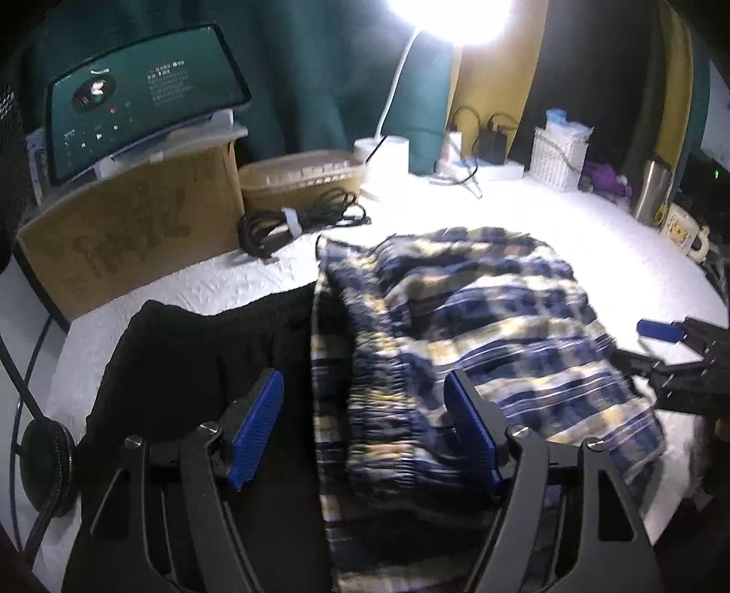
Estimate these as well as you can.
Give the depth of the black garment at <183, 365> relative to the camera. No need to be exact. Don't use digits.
Six inches.
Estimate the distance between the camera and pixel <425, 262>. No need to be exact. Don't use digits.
Seven inches.
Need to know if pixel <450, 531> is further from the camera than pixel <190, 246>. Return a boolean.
False
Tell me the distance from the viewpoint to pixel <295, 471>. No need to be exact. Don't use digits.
Five inches.
